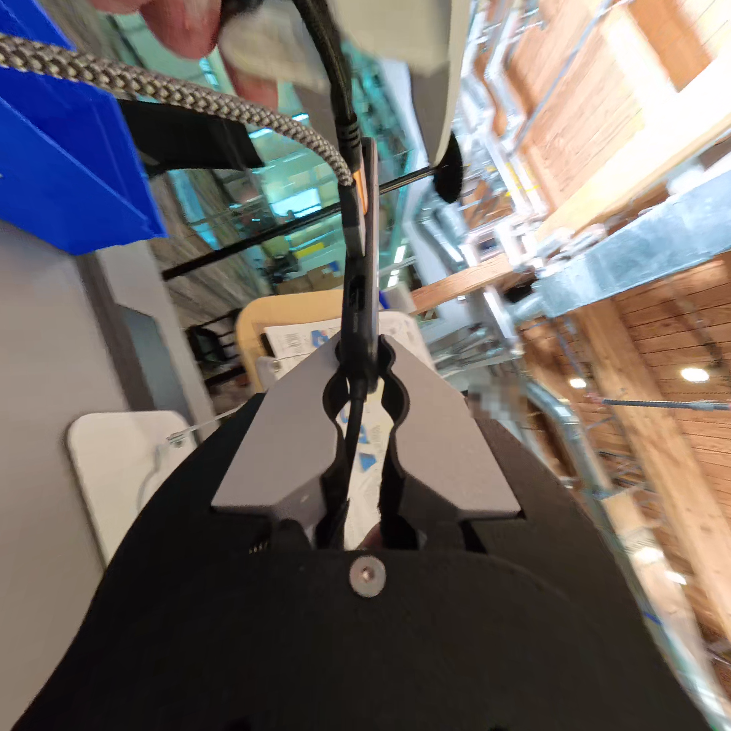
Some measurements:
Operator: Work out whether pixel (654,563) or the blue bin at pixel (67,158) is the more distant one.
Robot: pixel (654,563)
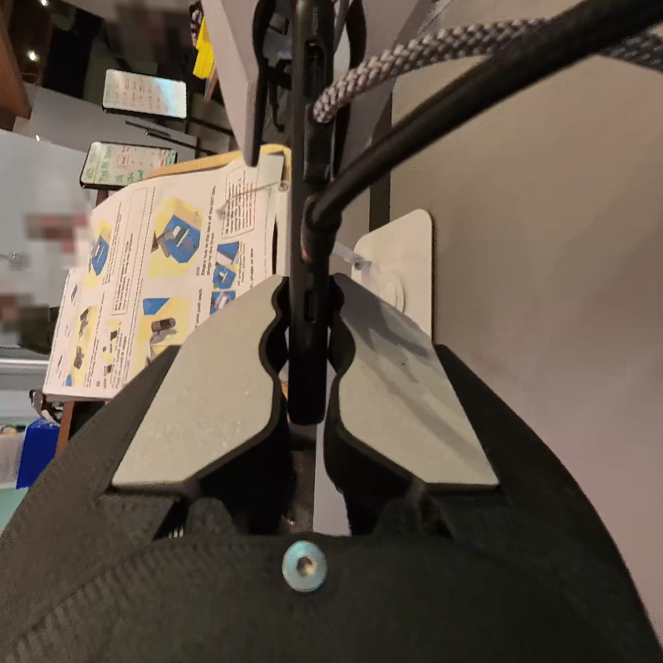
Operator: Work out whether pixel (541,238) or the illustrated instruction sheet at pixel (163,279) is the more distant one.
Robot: the illustrated instruction sheet at pixel (163,279)
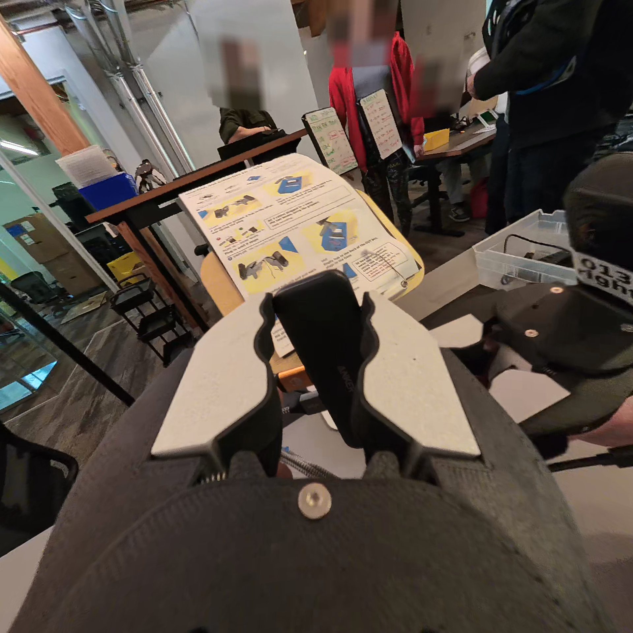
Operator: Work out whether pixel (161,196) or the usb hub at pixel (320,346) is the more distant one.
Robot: pixel (161,196)
